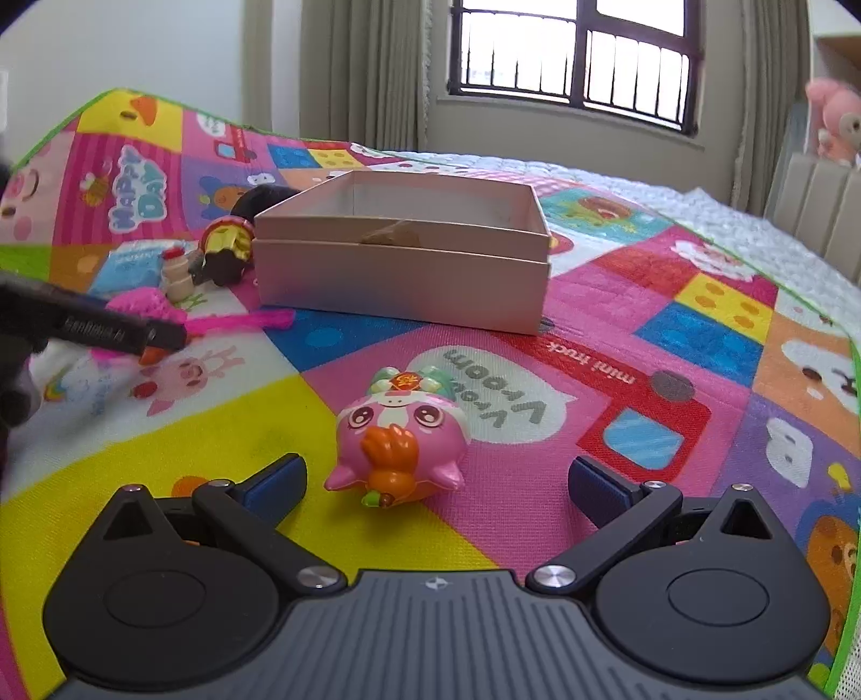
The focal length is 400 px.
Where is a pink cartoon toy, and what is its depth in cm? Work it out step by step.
Pixel: (404, 436)
Opposite edges: (336, 426), (466, 447)
Size in pixels = √((466 − 336)² + (447 − 426)²) = 132 px
Real size ≈ 4.3 cm
Distance = focal length × real size / size in pixels = 400 × 4.3 / 132 = 13.0 cm
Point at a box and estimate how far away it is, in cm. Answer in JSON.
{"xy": [477, 268], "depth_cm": 23.8}
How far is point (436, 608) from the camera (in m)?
0.048
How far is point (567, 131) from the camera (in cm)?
179.4
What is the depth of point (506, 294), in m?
0.245
